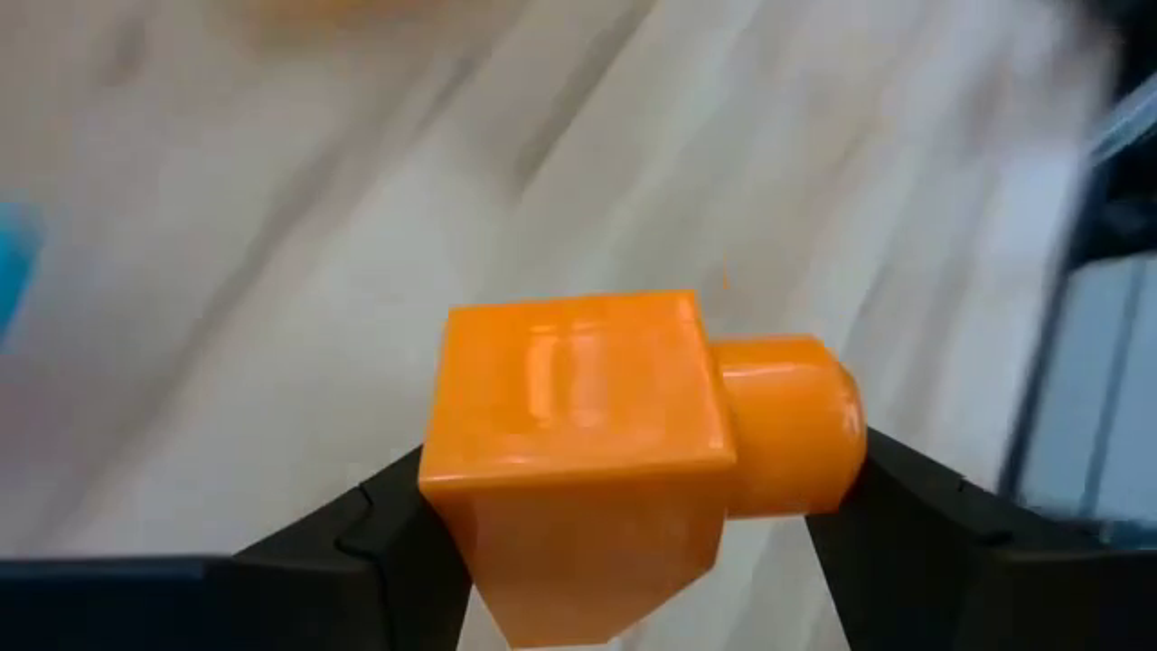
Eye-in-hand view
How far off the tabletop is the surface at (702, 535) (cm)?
Its height is 14.5 cm.
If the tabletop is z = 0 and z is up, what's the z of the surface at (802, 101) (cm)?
Its height is 0.0 cm.
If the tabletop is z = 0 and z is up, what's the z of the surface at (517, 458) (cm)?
It's 14.5 cm up.
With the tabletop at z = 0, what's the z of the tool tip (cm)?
The drop is 11.8 cm.
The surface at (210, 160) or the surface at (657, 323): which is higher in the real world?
It's the surface at (657, 323).
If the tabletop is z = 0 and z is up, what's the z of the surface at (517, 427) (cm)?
Its height is 14.2 cm.
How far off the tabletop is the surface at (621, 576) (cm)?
Its height is 13.2 cm.
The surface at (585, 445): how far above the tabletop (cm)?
Its height is 14.8 cm.
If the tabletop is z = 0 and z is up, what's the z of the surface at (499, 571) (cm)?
It's 12.7 cm up.
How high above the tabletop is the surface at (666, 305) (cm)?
It's 14.2 cm up.
